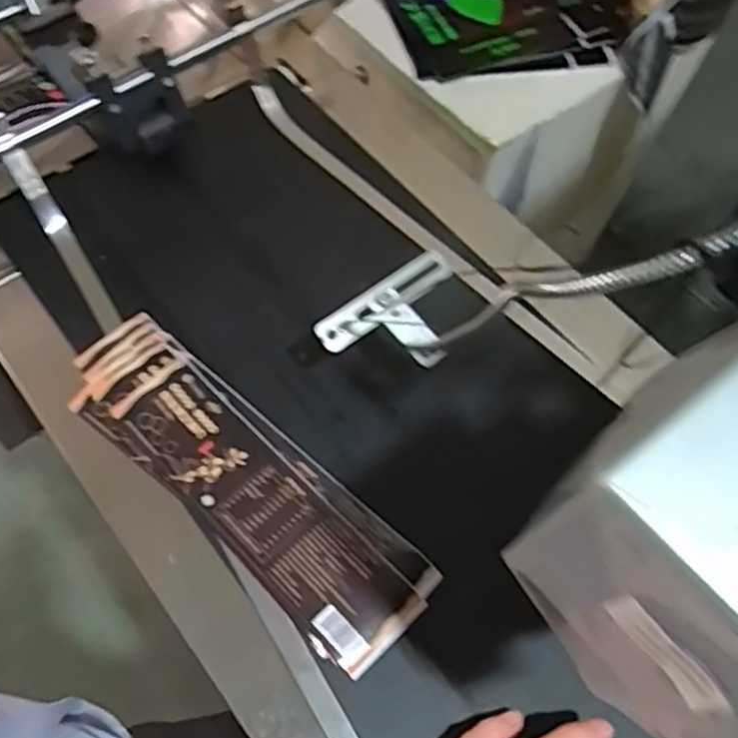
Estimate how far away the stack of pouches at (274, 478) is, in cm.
47.6
